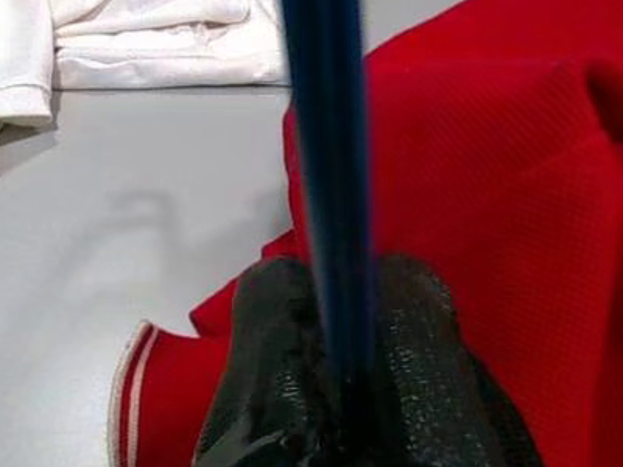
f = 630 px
**Question:** Where along the depth axis is the spot at pixel <91, 382>, counting from the camera (metres)?
**Answer:** Approx. 0.196m.

**Question:** The spot at pixel <112, 284> is how far from the spot at pixel <91, 382> (metres)?
**Answer:** Approx. 0.044m.

**Question:** If you measured from the camera, would the spot at pixel <112, 284> or the spot at pixel <508, 165> be closer?
**Answer:** The spot at pixel <508, 165>.

**Question:** Which is the more faraway one, the spot at pixel <455, 254> or the spot at pixel <452, 380>?
**Answer:** The spot at pixel <455, 254>.

**Question:** Along the viewing direction, how far away is the spot at pixel <573, 125> (metres)?
**Answer:** Approx. 0.102m.

**Question:** From the camera, how far is the spot at pixel <587, 11> (metres)?
**Answer:** Approx. 0.164m.

**Question:** distance the spot at pixel <587, 11> and the spot at pixel <455, 254>
Measure in metres.
**Answer:** Approx. 0.095m.

**Question:** What's the spatial distance between the spot at pixel <508, 165> and the spot at pixel <452, 380> (metres)?
**Answer:** Approx. 0.053m.

